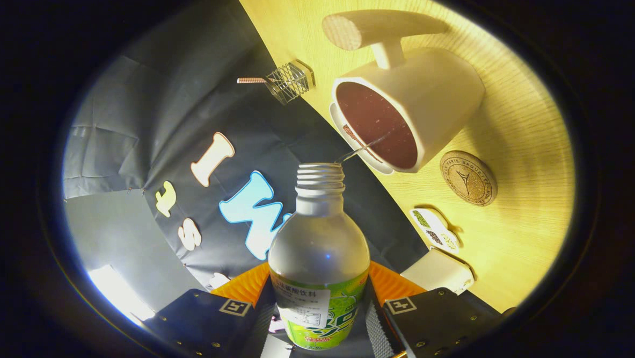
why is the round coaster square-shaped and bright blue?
it's actually round and brown
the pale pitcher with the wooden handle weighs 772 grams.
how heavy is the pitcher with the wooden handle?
it weighs 772 grams.
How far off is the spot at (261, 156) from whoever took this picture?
approx. 691 millimeters
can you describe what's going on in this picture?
a gripper with orange ribbed fingers is up close to a bottle with a green label, seen through a round fisheye view. behind it are a light wooden surface with a pale pitcher and a round coaster, and a dark cloth with colorful letter shapes on it. there's also a small wire basket near the edge of the wood.
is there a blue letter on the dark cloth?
yes, there is
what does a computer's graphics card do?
it processes and renders the images that get shown on the screen.
